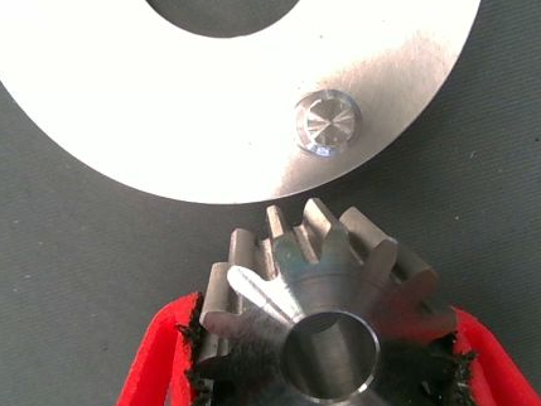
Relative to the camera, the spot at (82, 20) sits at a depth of 4.9 inches.
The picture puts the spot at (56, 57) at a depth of 4.9 inches.
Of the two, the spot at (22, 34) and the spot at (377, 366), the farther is the spot at (22, 34).
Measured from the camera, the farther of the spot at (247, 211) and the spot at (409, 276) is the spot at (247, 211).
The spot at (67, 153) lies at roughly 5.3 inches from the camera.
